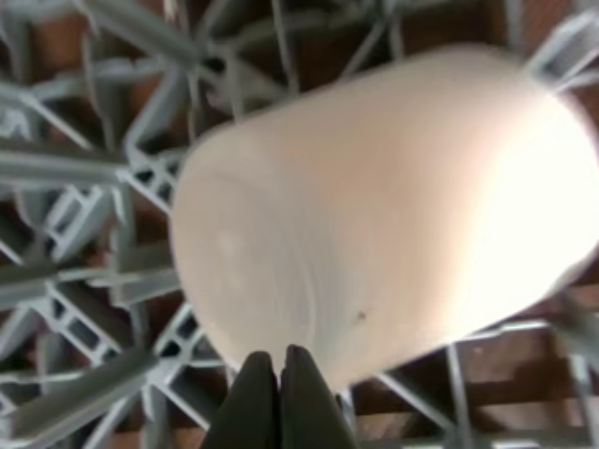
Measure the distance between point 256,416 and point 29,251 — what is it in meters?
0.19

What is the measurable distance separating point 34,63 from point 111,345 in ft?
0.40

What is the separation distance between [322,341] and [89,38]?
6.62 inches

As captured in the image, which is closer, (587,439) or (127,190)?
(587,439)

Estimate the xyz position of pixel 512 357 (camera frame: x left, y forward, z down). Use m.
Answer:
(-0.073, 0.207, 0.046)

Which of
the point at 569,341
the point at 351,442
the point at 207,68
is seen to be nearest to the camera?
the point at 351,442

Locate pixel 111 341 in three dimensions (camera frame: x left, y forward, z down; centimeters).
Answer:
(7.2, 22.0, 4.5)

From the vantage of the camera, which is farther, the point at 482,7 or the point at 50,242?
the point at 50,242

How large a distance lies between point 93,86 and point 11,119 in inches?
1.68

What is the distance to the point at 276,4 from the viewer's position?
0.20 m

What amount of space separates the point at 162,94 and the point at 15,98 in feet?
0.20

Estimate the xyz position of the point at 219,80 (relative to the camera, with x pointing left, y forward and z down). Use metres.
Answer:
(0.030, 0.211, -0.054)

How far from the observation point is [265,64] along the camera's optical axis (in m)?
0.21

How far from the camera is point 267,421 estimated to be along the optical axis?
71mm

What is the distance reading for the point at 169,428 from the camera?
0.22m

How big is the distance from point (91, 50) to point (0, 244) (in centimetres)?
8.7

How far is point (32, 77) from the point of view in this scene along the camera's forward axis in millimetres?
234

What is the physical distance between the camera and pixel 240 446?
0.212 ft

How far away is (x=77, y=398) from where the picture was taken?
0.564 feet

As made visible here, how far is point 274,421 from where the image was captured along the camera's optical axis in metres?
0.07

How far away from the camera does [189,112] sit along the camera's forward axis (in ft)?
0.71

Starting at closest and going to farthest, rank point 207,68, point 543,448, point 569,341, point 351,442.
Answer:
point 351,442 → point 569,341 → point 543,448 → point 207,68
